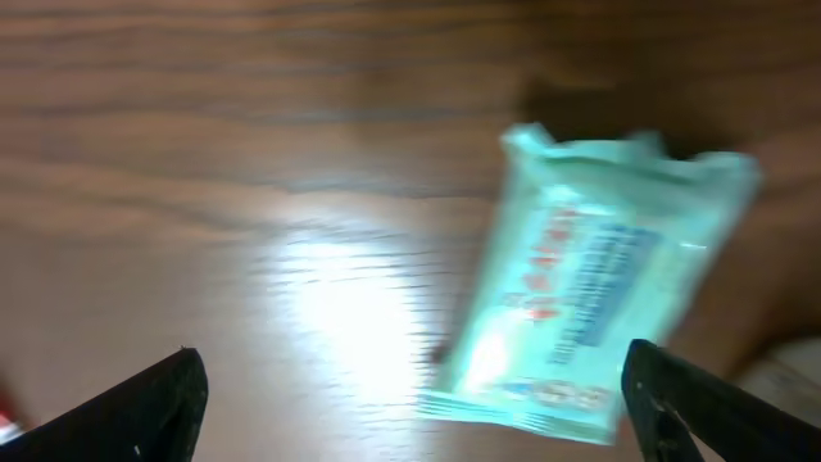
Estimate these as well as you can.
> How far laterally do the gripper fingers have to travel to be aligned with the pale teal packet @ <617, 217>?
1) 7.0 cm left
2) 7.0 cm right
2
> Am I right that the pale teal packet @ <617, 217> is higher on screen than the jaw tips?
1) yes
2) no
1
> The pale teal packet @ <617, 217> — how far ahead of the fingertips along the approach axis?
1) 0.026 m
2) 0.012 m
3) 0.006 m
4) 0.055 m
4
